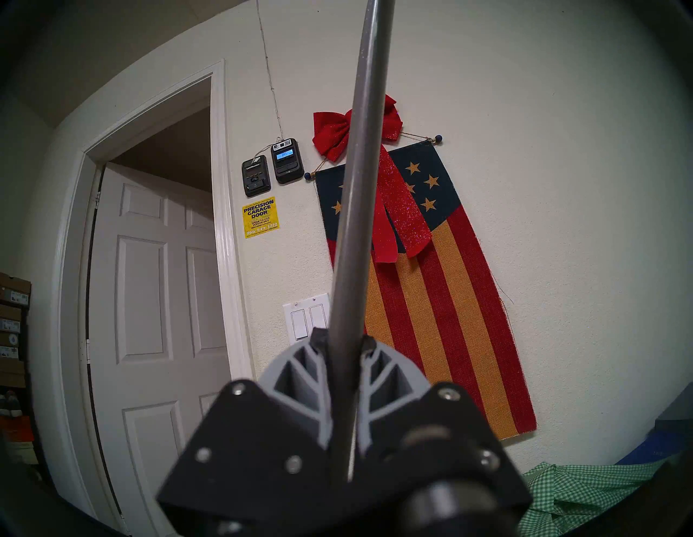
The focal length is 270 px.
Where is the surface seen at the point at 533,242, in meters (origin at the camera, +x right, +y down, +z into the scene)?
(0.123, -0.016, 0.161)

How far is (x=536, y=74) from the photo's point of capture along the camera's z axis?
0.196 metres

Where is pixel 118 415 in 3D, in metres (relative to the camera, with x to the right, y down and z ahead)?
(-0.176, 0.115, 0.166)

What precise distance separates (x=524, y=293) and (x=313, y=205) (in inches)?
6.16

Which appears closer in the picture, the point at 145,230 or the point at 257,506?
the point at 257,506

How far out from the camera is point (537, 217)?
6.48 inches

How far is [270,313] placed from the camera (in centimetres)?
18.4

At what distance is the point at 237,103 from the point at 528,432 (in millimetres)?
356

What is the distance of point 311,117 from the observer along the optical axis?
22.0cm

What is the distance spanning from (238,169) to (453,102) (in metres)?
0.191

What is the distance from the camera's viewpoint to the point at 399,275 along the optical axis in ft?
0.556

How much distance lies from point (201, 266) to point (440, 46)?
0.339 m

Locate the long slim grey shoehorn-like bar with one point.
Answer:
[359, 188]

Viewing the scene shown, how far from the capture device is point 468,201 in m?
0.177

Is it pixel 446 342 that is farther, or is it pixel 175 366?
pixel 175 366

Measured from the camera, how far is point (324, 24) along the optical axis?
0.845 feet

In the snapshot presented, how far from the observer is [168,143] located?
1.011ft

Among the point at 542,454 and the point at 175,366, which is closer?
the point at 542,454
